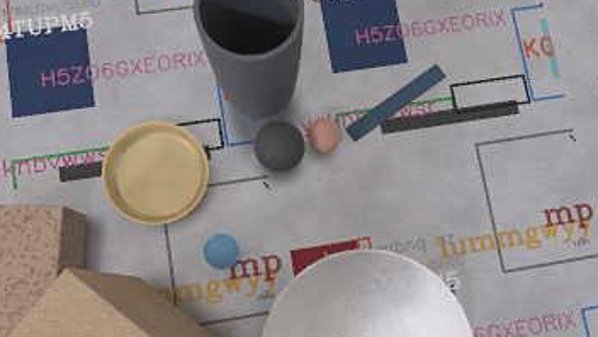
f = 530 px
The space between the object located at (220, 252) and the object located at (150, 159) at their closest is 2.8 centimetres.
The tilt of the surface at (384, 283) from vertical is 40 degrees.
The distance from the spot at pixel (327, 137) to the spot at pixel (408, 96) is 9.1 centimetres.
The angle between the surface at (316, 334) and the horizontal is 1 degree.
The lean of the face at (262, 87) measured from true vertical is 1 degree.
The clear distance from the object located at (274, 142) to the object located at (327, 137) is 0.5 centimetres.
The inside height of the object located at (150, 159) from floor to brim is 1.1 centimetres.
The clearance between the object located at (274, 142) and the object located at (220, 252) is 6.3 centimetres.
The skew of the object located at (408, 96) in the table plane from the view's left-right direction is 36 degrees.
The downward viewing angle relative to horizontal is 76 degrees.
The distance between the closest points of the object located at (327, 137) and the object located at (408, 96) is 1.0 centimetres.
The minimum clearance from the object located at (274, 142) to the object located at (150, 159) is 4.0 centimetres.
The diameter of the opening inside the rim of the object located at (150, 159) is 8.3 centimetres.
